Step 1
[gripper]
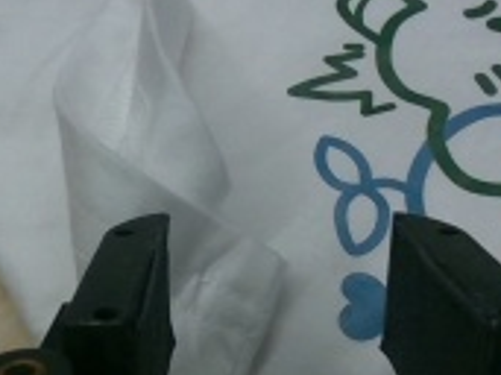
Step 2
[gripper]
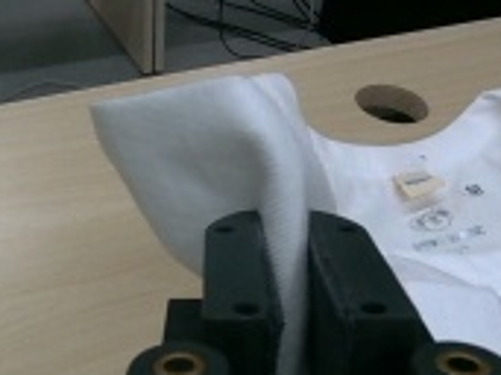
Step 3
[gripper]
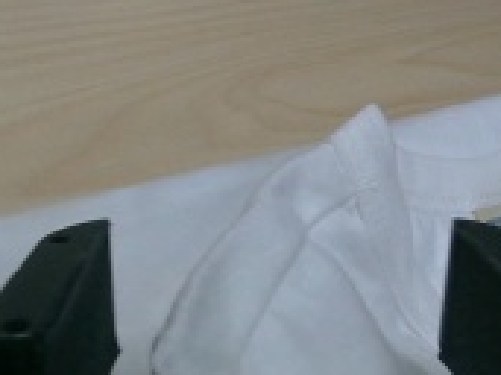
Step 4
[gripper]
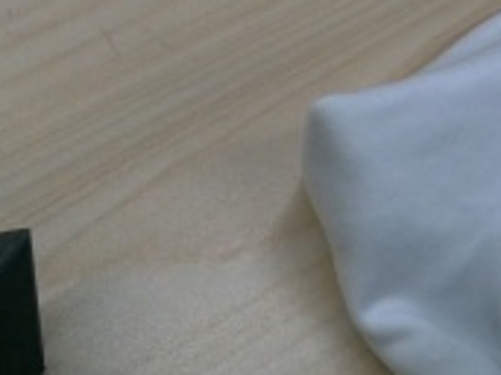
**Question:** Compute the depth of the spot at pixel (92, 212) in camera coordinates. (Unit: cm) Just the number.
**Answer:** 11.8

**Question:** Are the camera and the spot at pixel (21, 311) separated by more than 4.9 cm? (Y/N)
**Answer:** Y

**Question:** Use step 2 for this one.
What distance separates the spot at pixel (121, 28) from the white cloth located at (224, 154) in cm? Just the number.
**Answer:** 165.9

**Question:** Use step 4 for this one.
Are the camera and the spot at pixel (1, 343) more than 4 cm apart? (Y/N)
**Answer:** Y

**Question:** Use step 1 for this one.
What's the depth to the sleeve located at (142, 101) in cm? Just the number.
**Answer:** 15.7

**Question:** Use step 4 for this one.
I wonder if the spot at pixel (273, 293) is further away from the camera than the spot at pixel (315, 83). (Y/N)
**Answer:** N

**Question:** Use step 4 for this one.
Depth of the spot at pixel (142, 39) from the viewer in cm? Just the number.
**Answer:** 14.8

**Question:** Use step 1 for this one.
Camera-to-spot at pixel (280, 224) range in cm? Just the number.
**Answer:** 14.3

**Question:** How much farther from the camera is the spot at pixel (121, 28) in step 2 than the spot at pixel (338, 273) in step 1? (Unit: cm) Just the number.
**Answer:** 156.7

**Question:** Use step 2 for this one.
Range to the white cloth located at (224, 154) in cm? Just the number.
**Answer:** 13.1

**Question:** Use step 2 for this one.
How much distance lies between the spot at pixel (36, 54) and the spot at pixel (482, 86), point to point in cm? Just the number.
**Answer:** 138.6

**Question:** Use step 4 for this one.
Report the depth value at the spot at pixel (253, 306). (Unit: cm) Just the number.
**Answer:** 11.0

